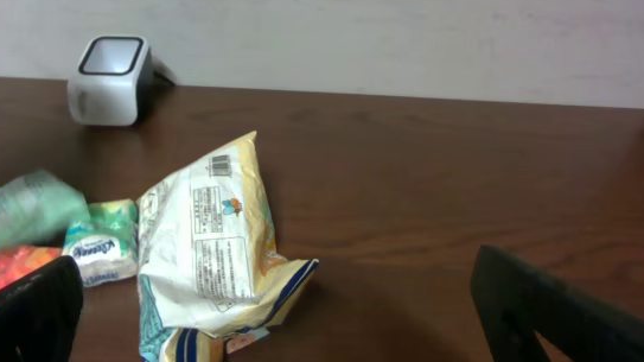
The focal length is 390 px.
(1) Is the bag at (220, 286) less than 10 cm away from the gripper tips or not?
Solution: No.
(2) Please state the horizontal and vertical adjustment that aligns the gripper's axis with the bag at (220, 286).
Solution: Left 3.0 cm / down 10.3 cm.
